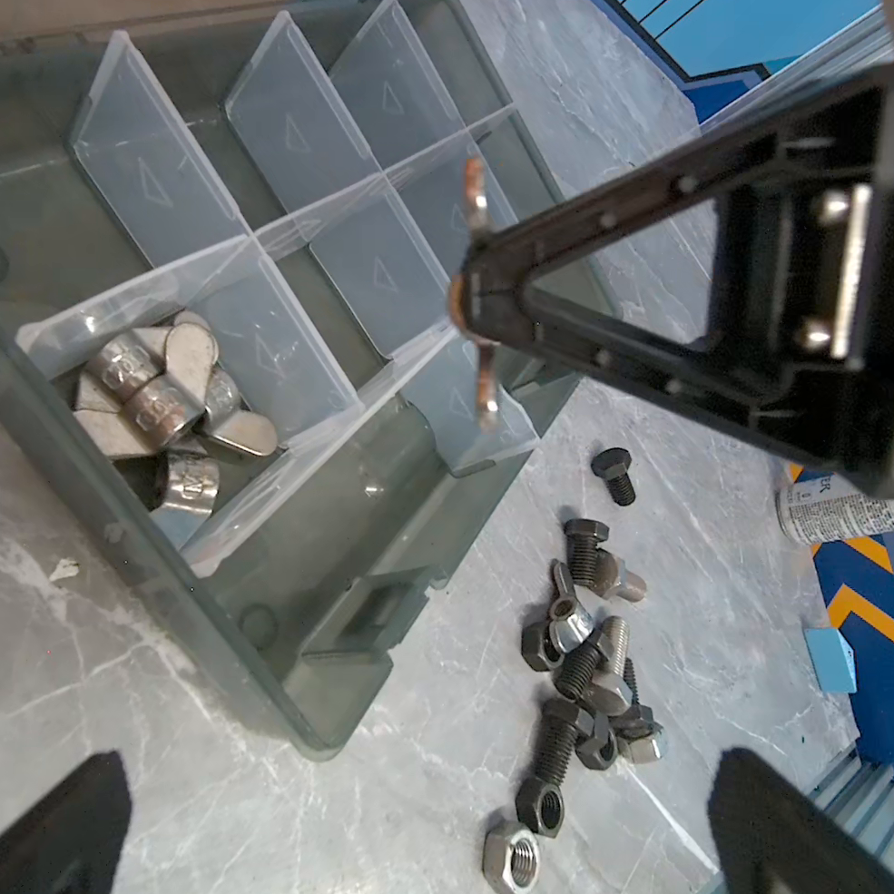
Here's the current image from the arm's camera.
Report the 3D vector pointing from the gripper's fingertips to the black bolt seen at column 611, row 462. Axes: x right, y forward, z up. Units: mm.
(121, 294, 37)
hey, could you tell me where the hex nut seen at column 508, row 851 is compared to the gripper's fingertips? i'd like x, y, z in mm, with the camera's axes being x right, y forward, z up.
(37, 163, -112)
